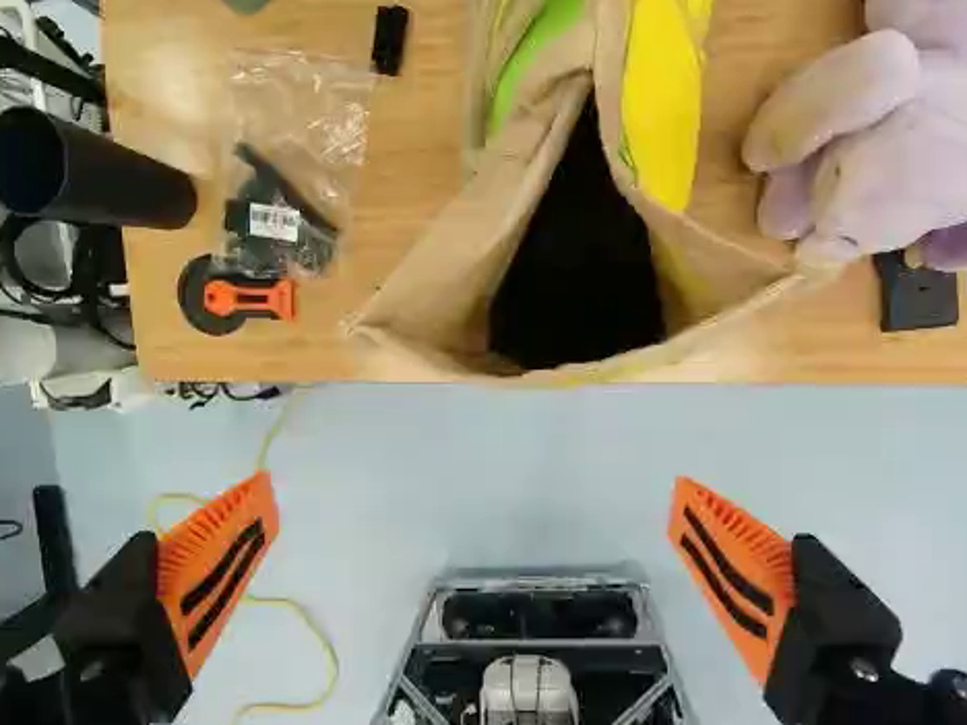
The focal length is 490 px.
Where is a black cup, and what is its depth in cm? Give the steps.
Pixel: (46, 164)
Edge pixels: (69, 222), (104, 136)
Size in the image = sqrt((104 - 69)**2 + (222 - 136)**2) = 93 px
Real size ~ 8.0 cm
Depth = focal length * real size / size in the image = 490 * 8.0 / 93 = 42.2 cm
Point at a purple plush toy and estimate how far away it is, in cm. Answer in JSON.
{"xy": [903, 141], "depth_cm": 30.5}
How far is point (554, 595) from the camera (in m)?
1.177
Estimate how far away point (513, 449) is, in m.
1.235
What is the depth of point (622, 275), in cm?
48.8
